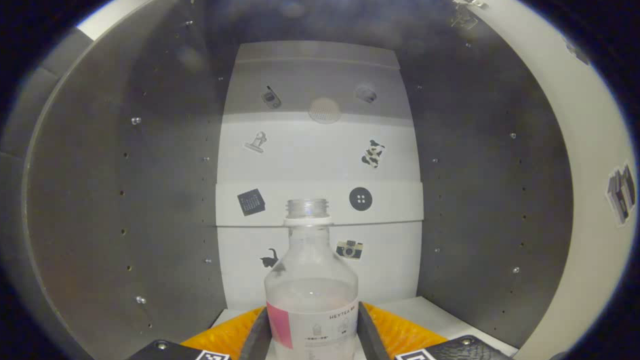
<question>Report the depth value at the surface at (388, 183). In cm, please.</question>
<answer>38.7 centimeters</answer>
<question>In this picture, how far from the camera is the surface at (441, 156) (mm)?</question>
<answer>328 millimeters</answer>
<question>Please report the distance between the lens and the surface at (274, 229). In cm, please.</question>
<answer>34.6 centimeters</answer>
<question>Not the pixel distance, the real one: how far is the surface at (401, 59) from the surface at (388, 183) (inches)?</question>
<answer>13.2 inches</answer>
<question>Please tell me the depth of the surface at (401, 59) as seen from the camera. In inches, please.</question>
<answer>16.0 inches</answer>
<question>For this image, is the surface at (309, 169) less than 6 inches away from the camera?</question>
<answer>No</answer>
